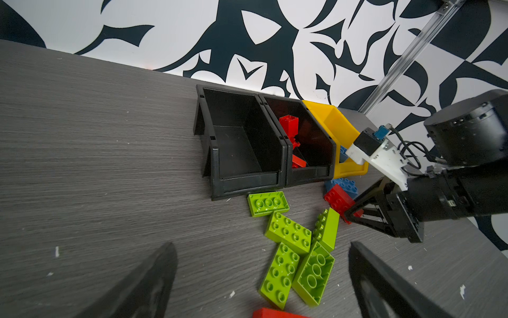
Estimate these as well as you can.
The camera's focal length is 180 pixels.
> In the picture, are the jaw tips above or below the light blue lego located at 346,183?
In the picture, the jaw tips are below the light blue lego located at 346,183.
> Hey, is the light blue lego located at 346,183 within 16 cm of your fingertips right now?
no
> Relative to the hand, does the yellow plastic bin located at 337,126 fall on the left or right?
Right, judging by the image.
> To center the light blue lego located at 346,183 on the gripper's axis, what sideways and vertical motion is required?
It's 18.6 cm right and 13.5 cm down.
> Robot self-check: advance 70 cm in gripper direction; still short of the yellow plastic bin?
no
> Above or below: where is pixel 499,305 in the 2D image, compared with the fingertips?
Pixel 499,305 appears below the fingertips in the 2D image.
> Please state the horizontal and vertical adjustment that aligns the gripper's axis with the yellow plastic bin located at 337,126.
It's 20.9 cm right and 6.4 cm down.
